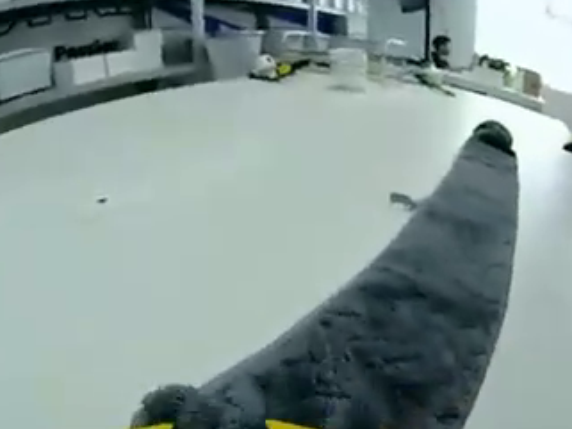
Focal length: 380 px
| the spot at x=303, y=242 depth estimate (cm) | 30 |
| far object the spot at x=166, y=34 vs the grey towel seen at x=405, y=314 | spot at x=166, y=34 |
